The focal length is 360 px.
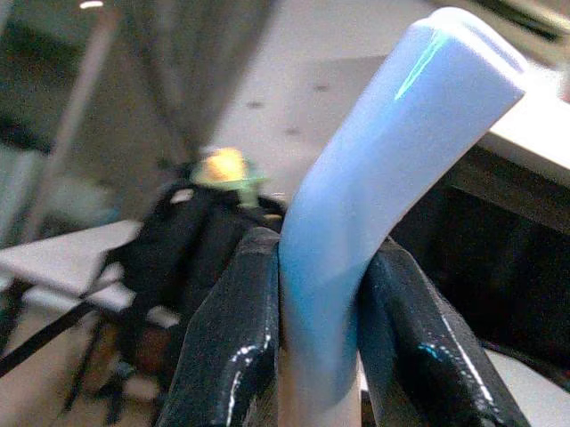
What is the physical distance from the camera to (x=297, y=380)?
8.4 cm

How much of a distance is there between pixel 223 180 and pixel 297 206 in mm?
513

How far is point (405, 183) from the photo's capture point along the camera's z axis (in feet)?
0.231

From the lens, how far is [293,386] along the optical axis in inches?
3.37

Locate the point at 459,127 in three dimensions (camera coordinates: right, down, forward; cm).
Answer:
(3.3, -1.6, 6.8)

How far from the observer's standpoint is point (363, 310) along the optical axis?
76 millimetres

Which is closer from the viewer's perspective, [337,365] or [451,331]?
[451,331]

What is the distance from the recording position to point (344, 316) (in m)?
0.078

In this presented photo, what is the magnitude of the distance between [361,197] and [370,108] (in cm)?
1.8

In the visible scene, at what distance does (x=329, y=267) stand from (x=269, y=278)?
0.013 meters

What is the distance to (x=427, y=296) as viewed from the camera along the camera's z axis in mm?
64

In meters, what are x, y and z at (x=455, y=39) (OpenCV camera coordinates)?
(0.030, -0.031, 0.064)

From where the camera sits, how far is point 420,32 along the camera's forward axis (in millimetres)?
66

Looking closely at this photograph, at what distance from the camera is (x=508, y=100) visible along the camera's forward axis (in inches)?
2.63

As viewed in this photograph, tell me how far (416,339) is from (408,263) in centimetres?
1.9

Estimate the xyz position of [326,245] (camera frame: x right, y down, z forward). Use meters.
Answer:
(0.008, 0.007, 0.073)

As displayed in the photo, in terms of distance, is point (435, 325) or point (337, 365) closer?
point (435, 325)

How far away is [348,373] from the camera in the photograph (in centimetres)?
8.4

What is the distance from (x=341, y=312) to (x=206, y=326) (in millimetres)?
30
